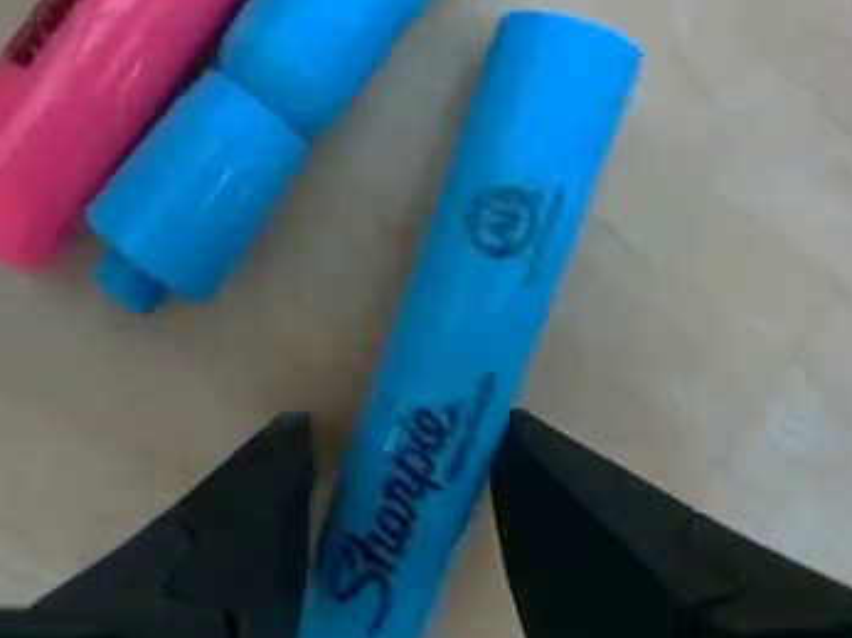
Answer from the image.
Q: Hey, in this wrist-cam shot, is the pink marker at (129, 43) down or up from the blue marker at (474, 328)?
A: up
Q: Quick check: is the pink marker at (129, 43) on the right side of the gripper? Reply YES or NO.
A: NO
Q: In the picture, would the pink marker at (129, 43) be moved right or left to get to the blue marker at (474, 328)?
A: right
